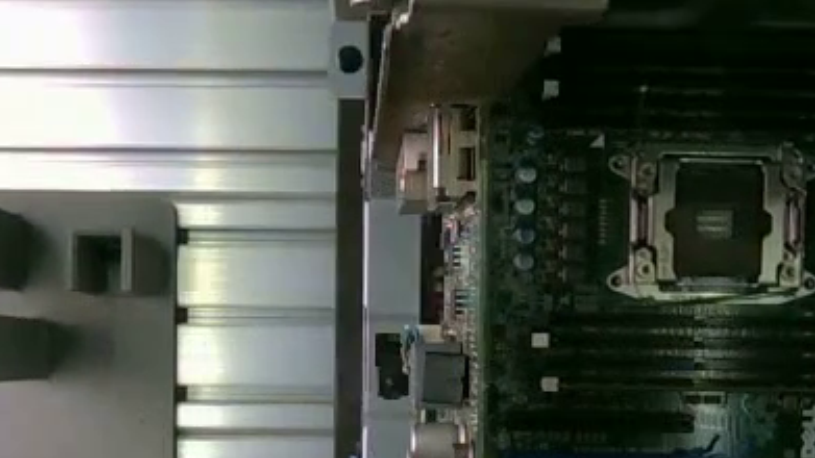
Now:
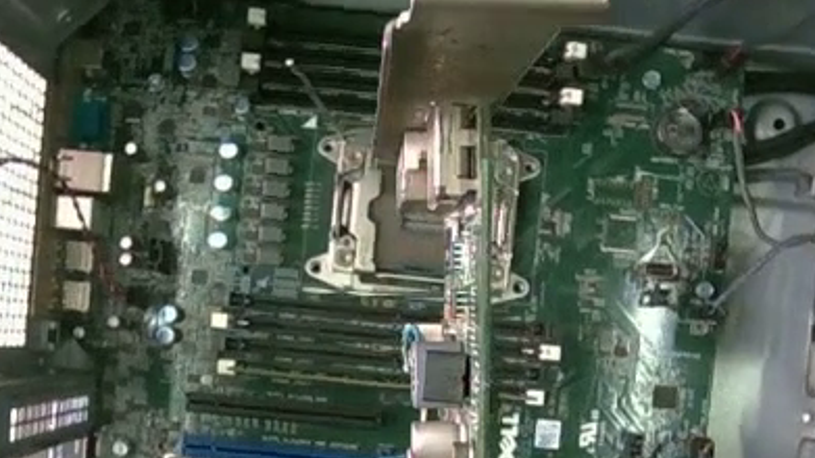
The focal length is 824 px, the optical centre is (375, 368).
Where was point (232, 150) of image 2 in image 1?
[532, 175]
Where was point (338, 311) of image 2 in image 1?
[639, 321]
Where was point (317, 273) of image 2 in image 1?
[618, 287]
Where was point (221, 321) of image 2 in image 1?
[543, 341]
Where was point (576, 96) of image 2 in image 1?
out of view
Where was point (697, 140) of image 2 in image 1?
out of view
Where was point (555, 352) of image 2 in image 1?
out of view
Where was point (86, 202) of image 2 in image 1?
hidden
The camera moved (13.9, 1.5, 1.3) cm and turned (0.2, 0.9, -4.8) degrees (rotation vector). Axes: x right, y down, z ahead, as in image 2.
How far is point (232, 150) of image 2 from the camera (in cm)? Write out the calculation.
In image 1: (532, 175)
Lens distortion: small
Without the rotation = (532, 175) rotated by (-0.2, -0.9, 4.8) degrees = (534, 192)
Shift in x = 534 - 232 = 302 px
Pixels from centre = 534 - 375 = 159 px
Depth = (focal length * move right - pixels from centre * move ahead) / shift = (824 * 13.9 - 159 * 1.3) / 302 = (11453.6 - 206.7) / 302 = 11246.9 / 302 = 37.2 cm
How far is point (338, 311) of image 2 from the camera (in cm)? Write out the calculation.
In image 1: (639, 321)
Lens distortion: small
Without the rotation = (639, 321) rotated by (-0.2, -0.9, 4.8) degrees = (628, 346)
Shift in x = 628 - 338 = 290 px
Pixels from centre = 628 - 375 = 253 px
Depth = (focal length * move right - pixels from centre * move ahead) / shift = (824 * 13.9 - 253 * 1.3) / 290 = (11453.6 - 328.9) / 290 = 11124.7 / 290 = 38.4 cm
